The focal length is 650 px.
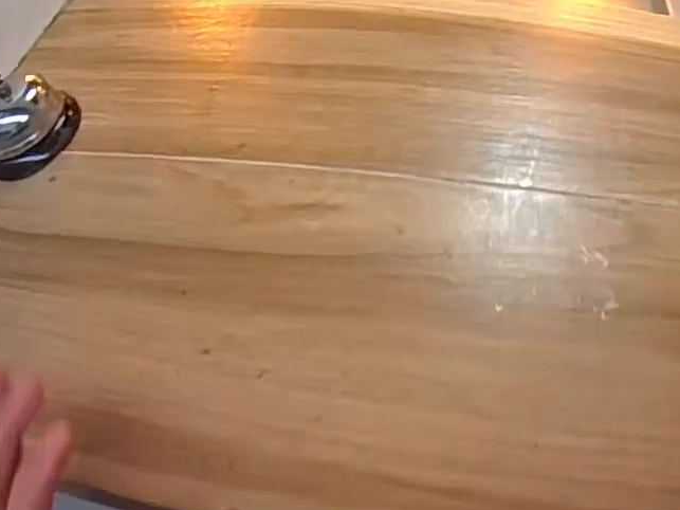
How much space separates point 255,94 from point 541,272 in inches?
8.53

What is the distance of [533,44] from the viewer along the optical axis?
422 millimetres

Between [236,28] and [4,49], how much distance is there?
0.195 metres

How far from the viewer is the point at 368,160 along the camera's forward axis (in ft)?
1.216

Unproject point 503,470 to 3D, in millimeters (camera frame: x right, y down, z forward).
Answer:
(69, 95, 267)

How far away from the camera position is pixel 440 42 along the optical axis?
425mm

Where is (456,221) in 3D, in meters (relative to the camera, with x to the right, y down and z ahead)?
(0.062, -0.018, 0.343)

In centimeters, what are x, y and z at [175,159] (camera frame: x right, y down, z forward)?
(-10.3, -5.9, 39.1)

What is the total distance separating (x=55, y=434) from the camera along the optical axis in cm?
20.2

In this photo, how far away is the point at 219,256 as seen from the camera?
351 mm

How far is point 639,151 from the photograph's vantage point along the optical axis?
13.98 inches

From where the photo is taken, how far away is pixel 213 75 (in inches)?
16.98

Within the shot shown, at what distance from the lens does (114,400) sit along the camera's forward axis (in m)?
0.303

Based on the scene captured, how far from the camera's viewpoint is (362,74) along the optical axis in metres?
0.413

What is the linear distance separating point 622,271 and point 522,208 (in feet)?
0.212
